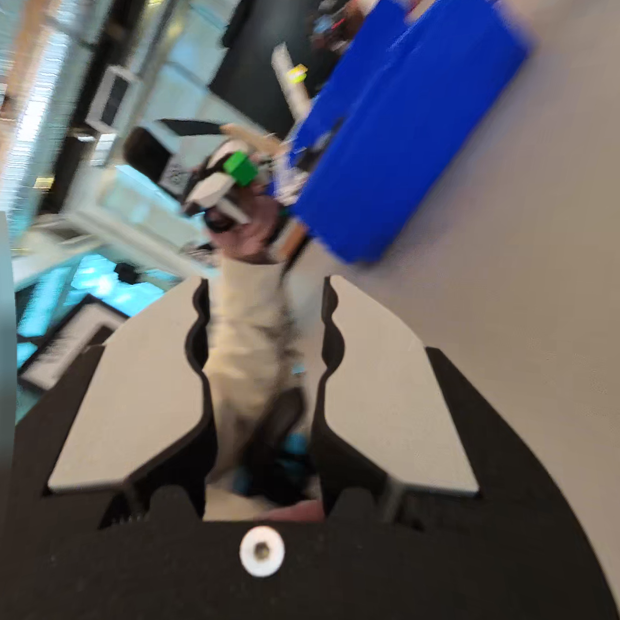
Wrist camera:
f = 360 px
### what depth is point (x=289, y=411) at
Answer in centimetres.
52

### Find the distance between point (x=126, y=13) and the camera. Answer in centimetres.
372

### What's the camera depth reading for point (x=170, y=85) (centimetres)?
449

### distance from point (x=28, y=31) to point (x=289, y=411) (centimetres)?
403

